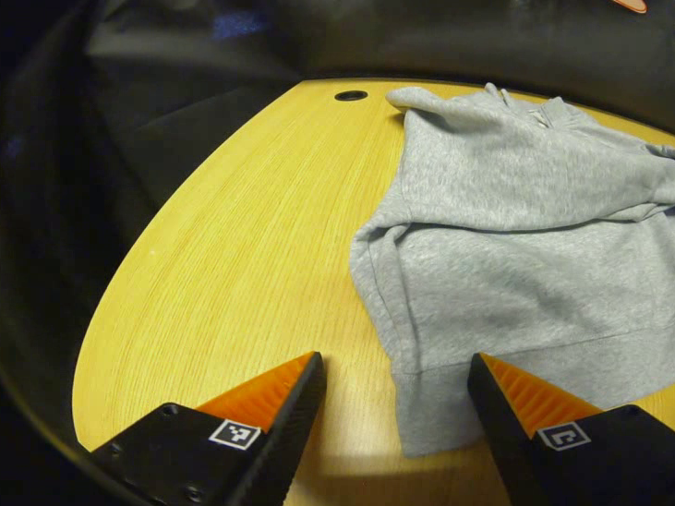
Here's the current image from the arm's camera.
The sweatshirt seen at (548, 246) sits 16 cm from the camera.
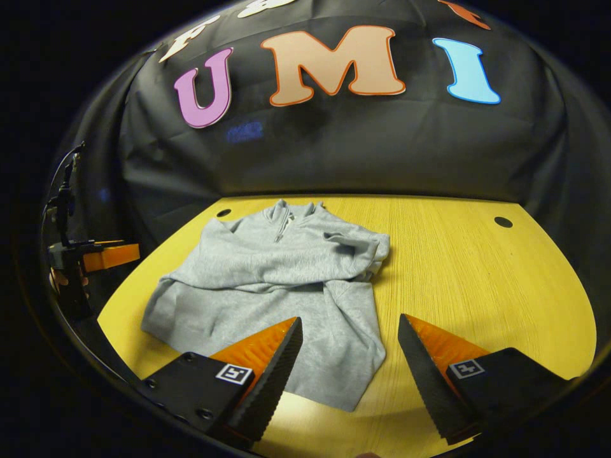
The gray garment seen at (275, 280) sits 30 cm from the camera.
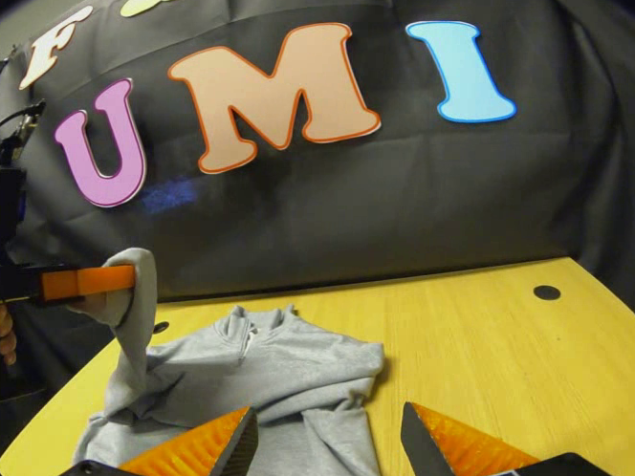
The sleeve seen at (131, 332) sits 28 cm from the camera.
